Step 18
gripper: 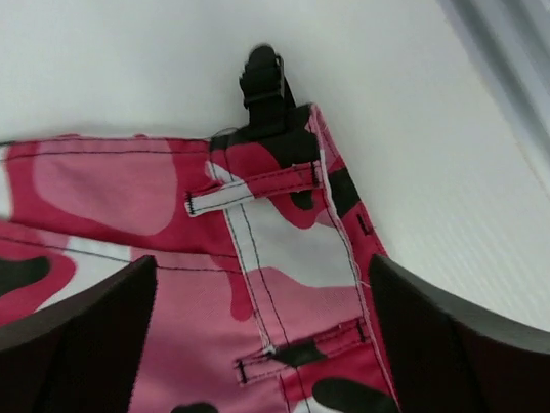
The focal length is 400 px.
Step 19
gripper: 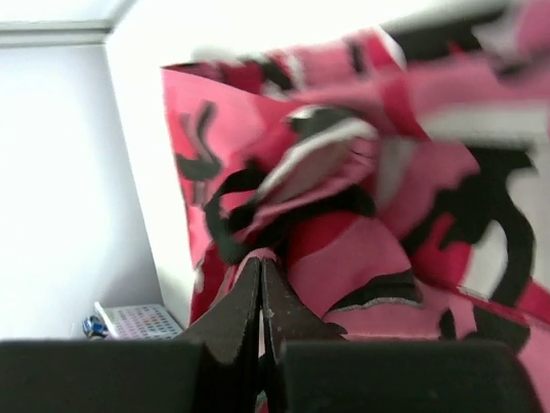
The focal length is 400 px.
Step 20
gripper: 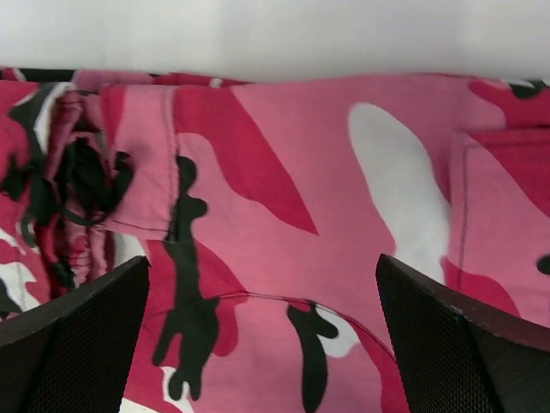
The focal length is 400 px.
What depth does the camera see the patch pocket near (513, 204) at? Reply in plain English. 20.5 cm from the camera.
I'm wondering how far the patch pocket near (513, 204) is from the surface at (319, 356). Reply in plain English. My estimate is 14.2 cm.
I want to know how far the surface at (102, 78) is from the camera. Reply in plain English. It's 29.3 cm away.
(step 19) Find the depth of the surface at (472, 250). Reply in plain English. Approximately 17.1 cm.
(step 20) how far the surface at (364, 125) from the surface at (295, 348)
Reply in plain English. Approximately 14.4 cm.
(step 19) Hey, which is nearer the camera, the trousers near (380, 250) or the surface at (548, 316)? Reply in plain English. The surface at (548, 316) is closer.
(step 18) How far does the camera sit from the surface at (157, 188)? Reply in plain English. Roughly 17.0 cm.
